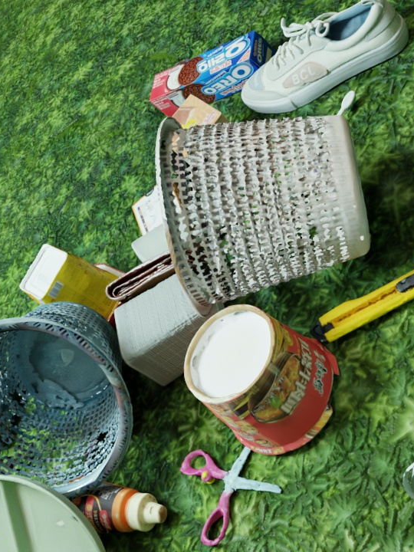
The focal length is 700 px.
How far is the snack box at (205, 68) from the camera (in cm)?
109.5
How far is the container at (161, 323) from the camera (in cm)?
86.5
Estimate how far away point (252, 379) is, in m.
0.673
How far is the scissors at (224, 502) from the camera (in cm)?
75.0
